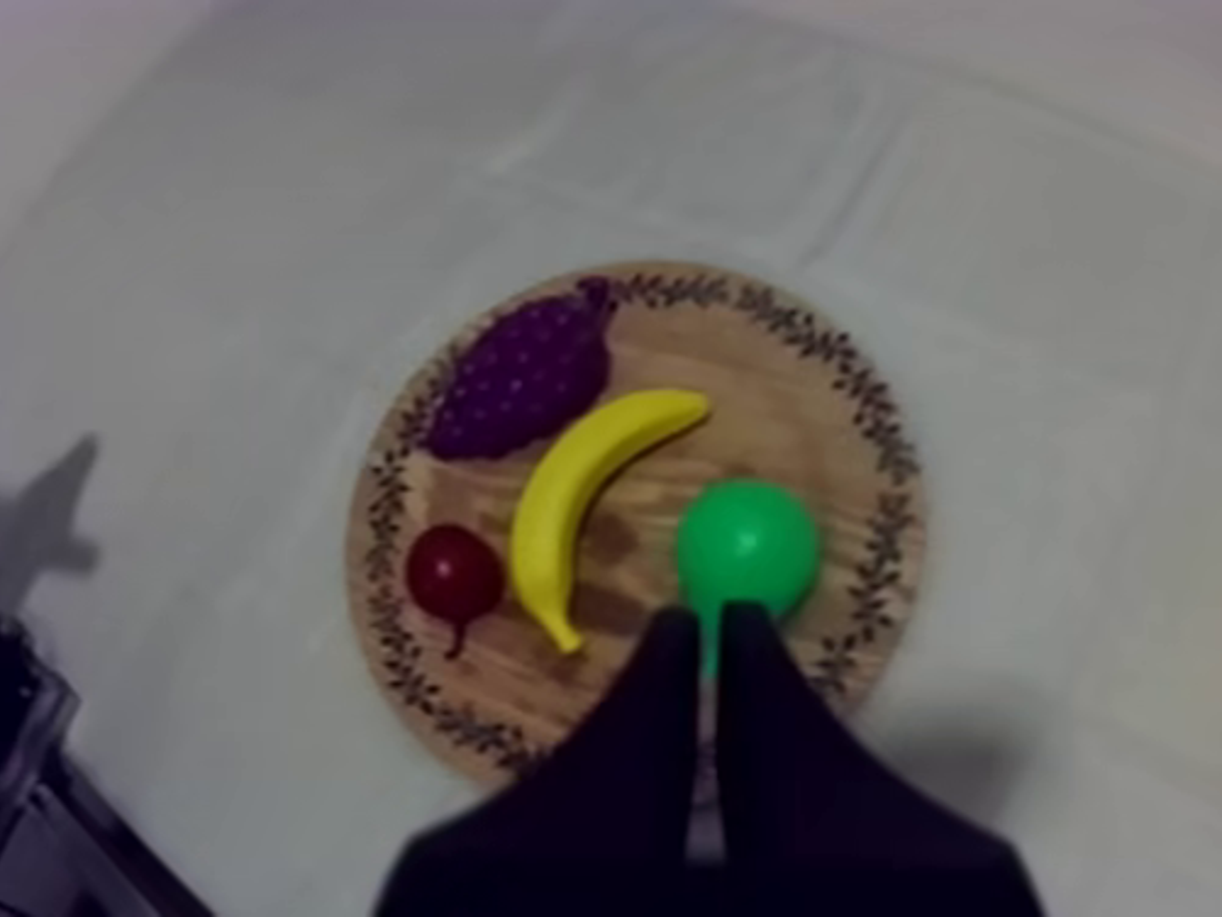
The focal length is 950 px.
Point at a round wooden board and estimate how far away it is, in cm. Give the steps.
Pixel: (713, 335)
Edge pixels: (350, 568), (913, 449)
Size in the image = √((913 − 350)² + (568 − 449)²) = 575 px
Actual size ≈ 30.7 cm
Distance from the camera = focal length × actual size / size in the image = 950 × 30.7 / 575 = 50.7 cm
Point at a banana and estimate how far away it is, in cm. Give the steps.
Pixel: (652, 415)
Edge pixels: (528, 610), (649, 390)
Size in the image = √((649 − 528)² + (610 − 390)²) = 251 px
Actual size ≈ 12.7 cm
Distance from the camera = focal length × actual size / size in the image = 950 × 12.7 / 251 = 48.1 cm
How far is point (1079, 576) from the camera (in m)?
0.453
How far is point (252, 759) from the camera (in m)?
0.450
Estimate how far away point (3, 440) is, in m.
0.561
